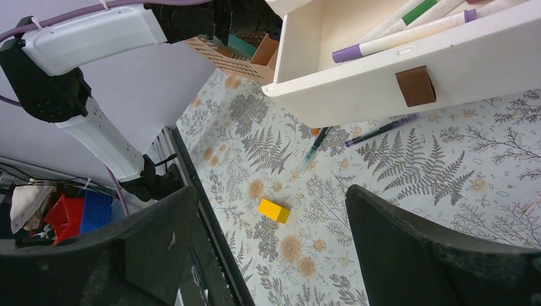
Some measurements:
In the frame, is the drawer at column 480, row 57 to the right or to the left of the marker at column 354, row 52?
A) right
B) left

A) right

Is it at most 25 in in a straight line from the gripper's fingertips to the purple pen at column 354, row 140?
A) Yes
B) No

A) Yes

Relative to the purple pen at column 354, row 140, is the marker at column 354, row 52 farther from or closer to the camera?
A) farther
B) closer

B) closer

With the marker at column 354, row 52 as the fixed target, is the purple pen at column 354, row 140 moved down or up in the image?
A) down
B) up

B) up

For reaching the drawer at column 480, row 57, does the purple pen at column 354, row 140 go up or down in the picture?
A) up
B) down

A) up

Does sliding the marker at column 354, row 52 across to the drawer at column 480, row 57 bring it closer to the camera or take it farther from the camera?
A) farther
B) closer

B) closer

